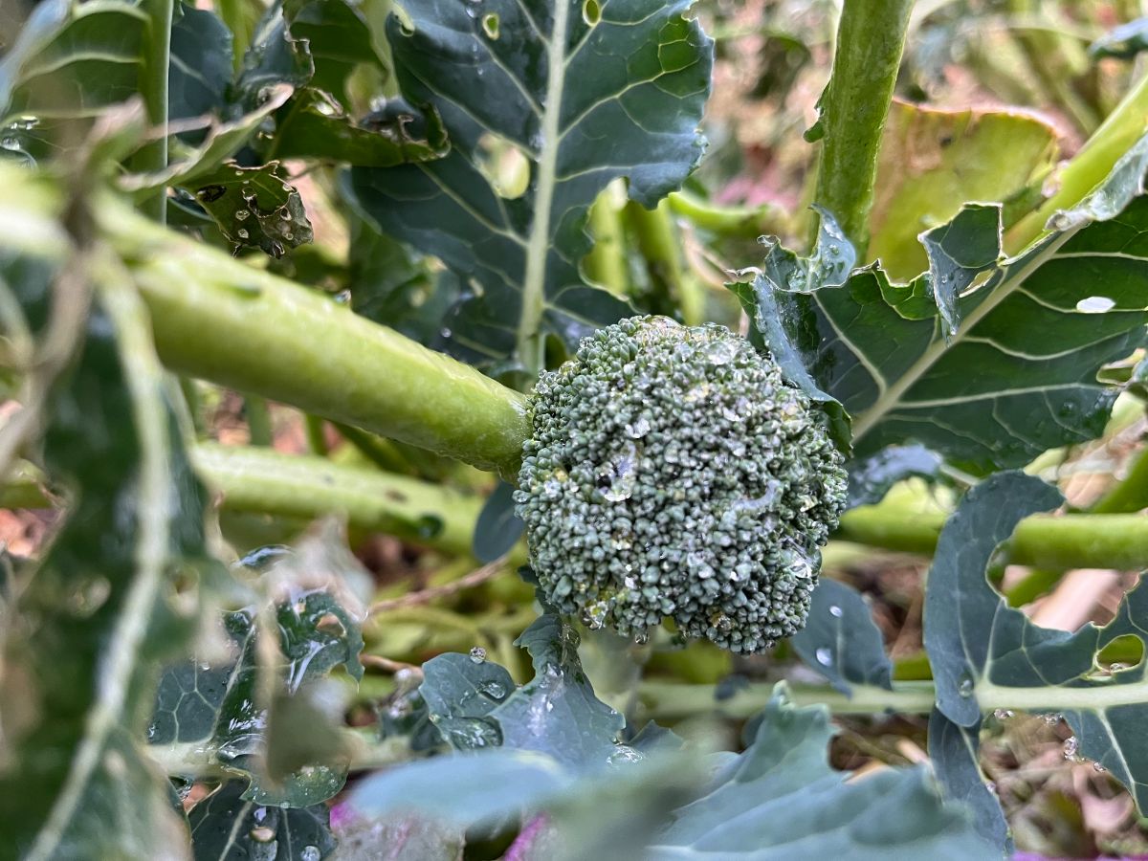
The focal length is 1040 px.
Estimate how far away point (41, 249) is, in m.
0.121
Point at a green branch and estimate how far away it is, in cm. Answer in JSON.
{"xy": [310, 351], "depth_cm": 14.4}
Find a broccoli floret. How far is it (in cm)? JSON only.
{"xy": [677, 487], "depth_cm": 16.9}
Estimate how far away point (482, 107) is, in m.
0.214
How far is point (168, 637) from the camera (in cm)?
12.7
